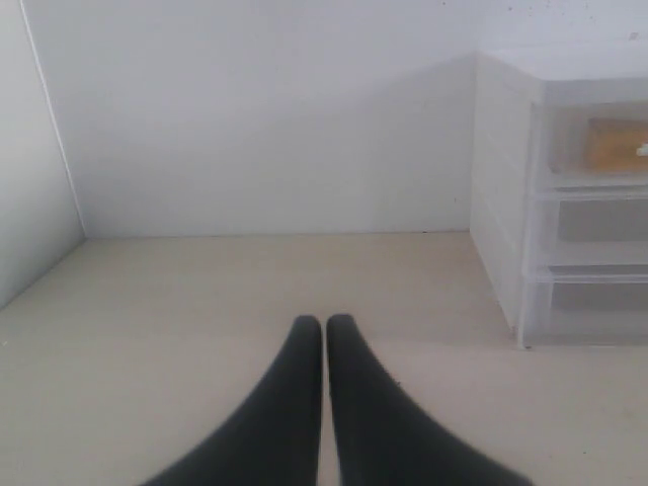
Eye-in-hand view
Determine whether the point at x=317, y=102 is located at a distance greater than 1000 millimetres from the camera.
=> no
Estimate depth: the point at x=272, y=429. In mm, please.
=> 71 millimetres
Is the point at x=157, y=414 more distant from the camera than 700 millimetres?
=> no
